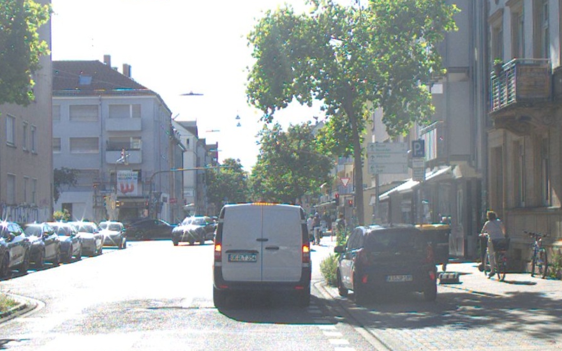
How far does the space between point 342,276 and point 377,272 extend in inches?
120

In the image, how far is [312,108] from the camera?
28.9 metres

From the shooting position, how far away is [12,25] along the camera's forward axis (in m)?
18.6

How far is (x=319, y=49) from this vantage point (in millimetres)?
24504

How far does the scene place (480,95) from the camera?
3398 centimetres

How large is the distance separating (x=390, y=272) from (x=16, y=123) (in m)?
35.8

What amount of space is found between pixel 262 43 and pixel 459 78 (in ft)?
40.0

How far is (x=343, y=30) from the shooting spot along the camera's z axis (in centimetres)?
2522

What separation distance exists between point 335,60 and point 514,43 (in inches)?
267

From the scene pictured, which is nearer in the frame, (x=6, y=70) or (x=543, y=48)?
(x=6, y=70)

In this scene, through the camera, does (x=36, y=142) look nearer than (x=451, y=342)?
No

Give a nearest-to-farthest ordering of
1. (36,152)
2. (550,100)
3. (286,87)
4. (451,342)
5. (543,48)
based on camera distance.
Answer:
(451,342) < (550,100) < (543,48) < (286,87) < (36,152)

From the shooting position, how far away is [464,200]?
36379mm

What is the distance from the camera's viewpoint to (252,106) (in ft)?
95.4

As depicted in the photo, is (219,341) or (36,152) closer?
(219,341)

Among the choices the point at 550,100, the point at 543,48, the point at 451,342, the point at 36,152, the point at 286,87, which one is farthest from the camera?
the point at 36,152

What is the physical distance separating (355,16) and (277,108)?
9.83ft

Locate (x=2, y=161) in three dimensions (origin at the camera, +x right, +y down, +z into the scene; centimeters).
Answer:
(-1296, -63, 4779)

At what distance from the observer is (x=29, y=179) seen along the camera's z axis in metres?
54.7

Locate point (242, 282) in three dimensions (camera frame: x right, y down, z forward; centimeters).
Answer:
(-70, 185, 1866)

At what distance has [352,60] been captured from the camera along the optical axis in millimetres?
25751

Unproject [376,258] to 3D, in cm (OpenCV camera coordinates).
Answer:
(186, 154, 1997)

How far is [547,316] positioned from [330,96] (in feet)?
38.2
